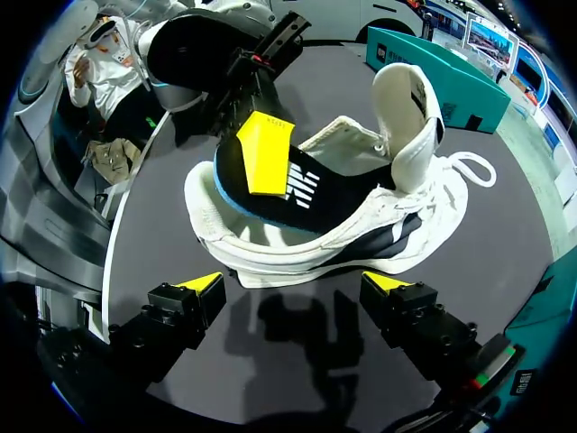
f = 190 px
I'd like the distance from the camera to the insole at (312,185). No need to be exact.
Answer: around 0.12 metres
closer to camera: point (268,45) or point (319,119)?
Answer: point (268,45)
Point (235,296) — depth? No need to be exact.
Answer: around 0.18 metres
